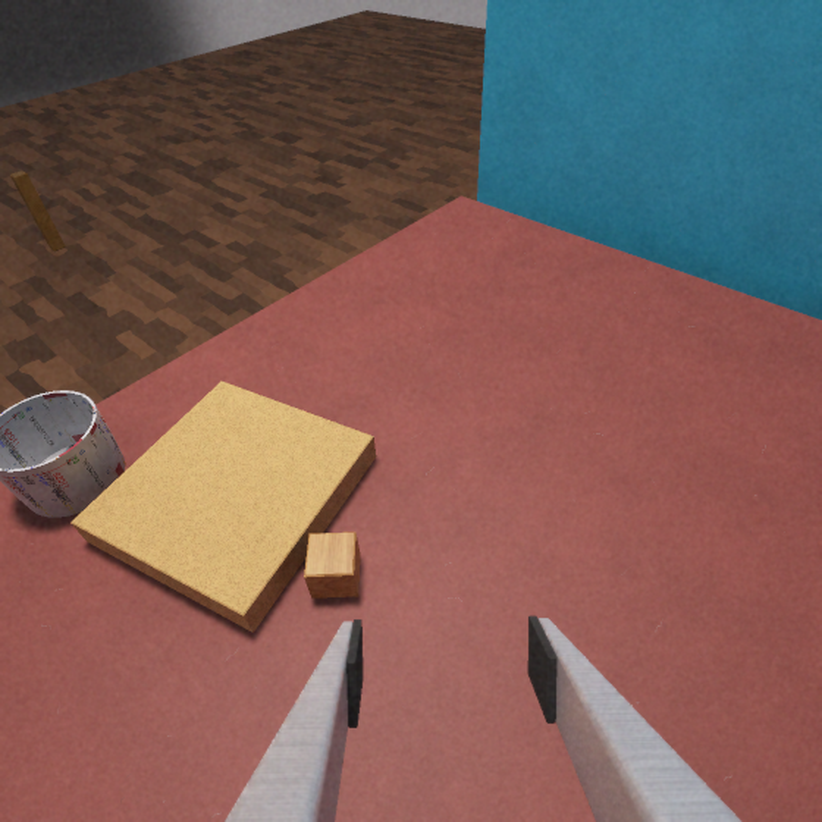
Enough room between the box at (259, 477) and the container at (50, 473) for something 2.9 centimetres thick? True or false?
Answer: False
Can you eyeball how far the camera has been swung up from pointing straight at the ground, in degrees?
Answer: 44
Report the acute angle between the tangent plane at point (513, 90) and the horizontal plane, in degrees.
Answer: 90
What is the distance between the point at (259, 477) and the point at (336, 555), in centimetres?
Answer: 8.4
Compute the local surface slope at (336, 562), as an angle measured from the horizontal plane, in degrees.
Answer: 0
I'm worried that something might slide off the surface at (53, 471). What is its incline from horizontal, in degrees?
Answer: 90
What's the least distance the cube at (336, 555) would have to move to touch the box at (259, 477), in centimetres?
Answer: 0.5
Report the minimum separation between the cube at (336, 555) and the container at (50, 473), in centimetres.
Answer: 15.9
